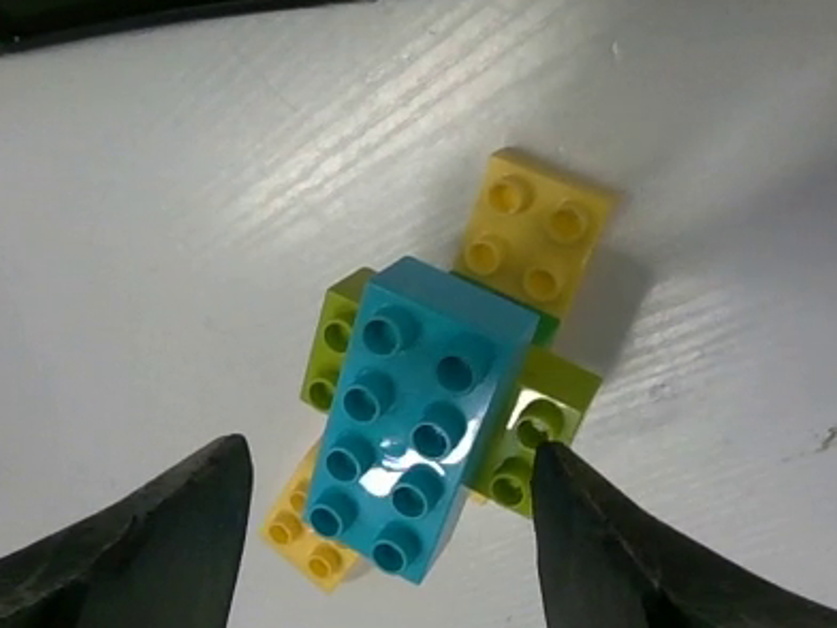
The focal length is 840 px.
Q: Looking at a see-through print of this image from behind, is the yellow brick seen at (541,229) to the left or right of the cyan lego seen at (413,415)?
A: left
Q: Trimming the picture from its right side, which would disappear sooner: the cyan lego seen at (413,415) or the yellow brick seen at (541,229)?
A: the yellow brick
